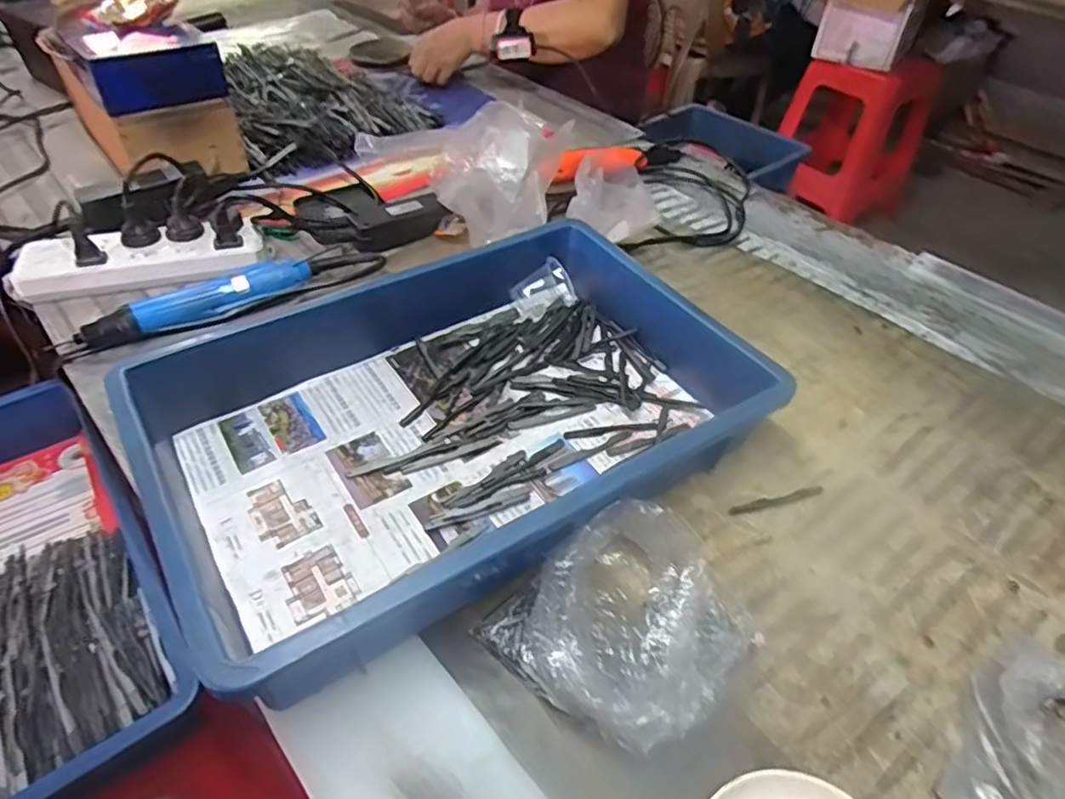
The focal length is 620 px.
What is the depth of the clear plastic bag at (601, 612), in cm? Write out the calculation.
Edge pixels: (537, 696), (699, 537)
Real span ≈ 14.2 cm
Span in the image = √((699 − 537)² + (696 − 537)²) = 227 px
Depth = focal length × real span / span in the image = 620 × 14.2 / 227 = 38.8 cm
